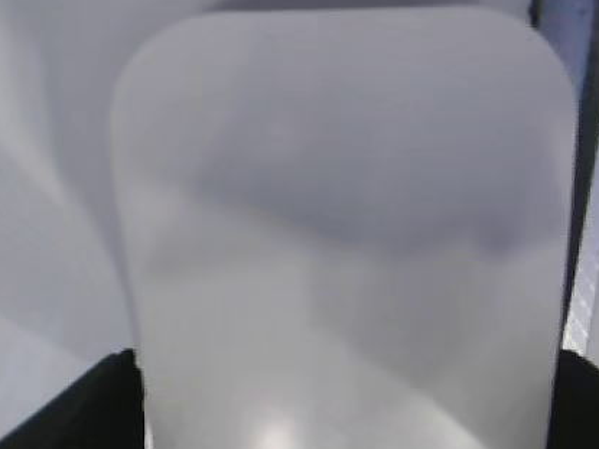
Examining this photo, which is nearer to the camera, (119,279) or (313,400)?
(313,400)

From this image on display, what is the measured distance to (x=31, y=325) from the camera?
147 mm

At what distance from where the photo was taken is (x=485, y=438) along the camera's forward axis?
11.5 cm

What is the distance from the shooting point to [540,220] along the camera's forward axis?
0.10 meters

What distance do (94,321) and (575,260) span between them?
0.331 feet

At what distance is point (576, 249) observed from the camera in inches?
5.74

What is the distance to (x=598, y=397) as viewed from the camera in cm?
9.5

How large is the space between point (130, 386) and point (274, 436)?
0.02m

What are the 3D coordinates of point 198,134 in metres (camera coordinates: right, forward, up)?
(-0.014, 0.102, 0.013)

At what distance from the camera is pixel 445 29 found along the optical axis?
0.10 meters

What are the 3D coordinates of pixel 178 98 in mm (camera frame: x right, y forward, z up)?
(-17, 102, 18)

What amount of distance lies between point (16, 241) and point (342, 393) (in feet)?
0.23

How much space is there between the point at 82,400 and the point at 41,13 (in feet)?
0.21

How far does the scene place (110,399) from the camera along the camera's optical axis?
0.342 ft

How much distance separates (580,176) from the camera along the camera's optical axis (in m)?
0.14

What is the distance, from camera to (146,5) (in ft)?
0.40

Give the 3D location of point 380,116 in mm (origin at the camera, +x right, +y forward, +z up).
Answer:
(12, 101, 15)

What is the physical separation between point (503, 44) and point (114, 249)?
0.08m

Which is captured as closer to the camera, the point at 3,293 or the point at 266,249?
the point at 266,249

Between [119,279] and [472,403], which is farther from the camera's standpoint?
[119,279]
